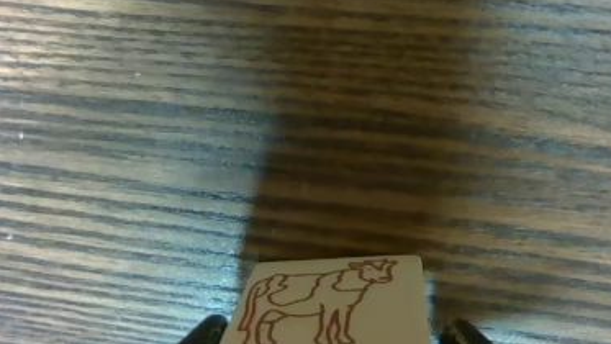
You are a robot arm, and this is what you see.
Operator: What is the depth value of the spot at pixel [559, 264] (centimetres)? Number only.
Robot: 9.3
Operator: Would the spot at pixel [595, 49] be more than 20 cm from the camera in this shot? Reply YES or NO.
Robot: NO
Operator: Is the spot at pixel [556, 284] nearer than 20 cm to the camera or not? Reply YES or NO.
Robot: YES
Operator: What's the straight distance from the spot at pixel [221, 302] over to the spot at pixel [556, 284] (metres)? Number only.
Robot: 0.063
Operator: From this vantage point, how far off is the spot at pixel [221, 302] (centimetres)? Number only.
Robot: 10.7
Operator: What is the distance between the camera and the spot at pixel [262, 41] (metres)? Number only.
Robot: 0.087
